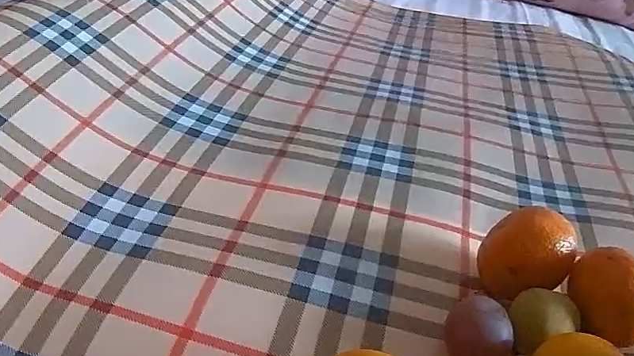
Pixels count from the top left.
The straight-line distance between the yellow-green fruit seen at (538,312) and the plaid bedspread seen at (124,198) is 18.4 cm.
Side to side, the width of the small round orange fruit seen at (529,248) is about 4.3 cm.
In this photo, of the yellow-green fruit seen at (538,312) and the plaid bedspread, the more distant one is the plaid bedspread.
